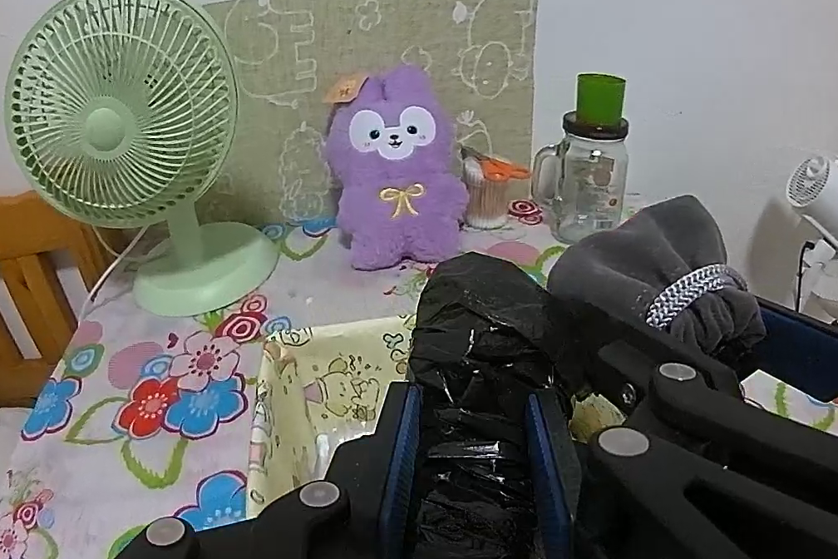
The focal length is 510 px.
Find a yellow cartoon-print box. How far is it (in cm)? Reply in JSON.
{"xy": [330, 377], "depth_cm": 30.1}
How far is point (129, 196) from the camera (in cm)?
35.2
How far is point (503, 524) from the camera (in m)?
0.092
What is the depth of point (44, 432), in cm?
30.6
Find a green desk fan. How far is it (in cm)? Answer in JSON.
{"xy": [130, 136], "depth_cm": 32.0}
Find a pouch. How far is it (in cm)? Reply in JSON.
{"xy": [654, 260], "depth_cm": 12.8}
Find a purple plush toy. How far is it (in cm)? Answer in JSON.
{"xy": [398, 177], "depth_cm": 50.4}
